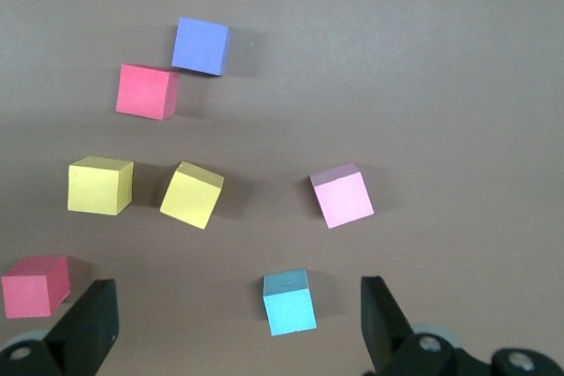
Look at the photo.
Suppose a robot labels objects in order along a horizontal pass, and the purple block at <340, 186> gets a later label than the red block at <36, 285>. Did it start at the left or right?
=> Left
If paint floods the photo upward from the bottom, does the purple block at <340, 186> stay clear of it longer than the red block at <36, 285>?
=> Yes
